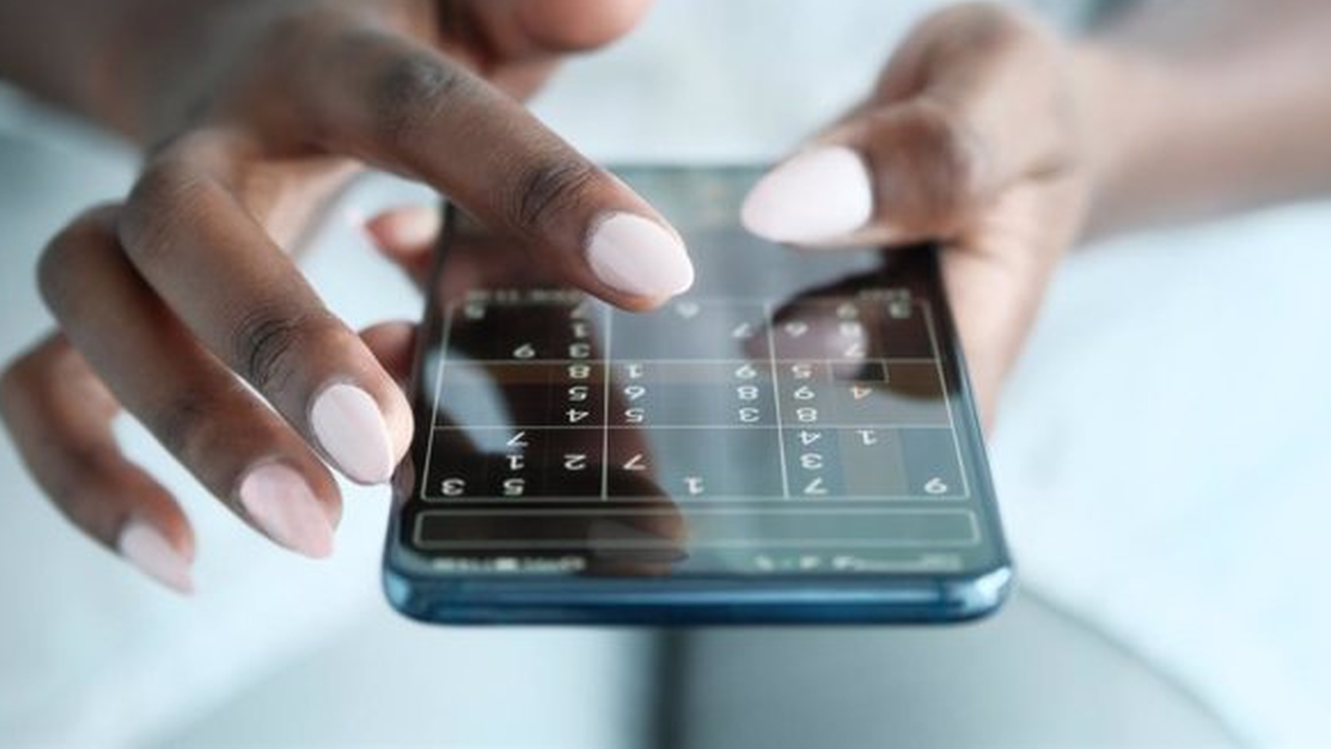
distance between the smartphone at pixel column 695, row 438 and the point at column 250, row 571: 4.6 inches
camera-to-smartphone at pixel column 695, row 438 distance: 13.1 inches
the point at column 250, row 571 depth (from camera): 16.5 inches
the point at column 919, row 253 ↔ the point at column 367, row 438 distance: 3.9 inches
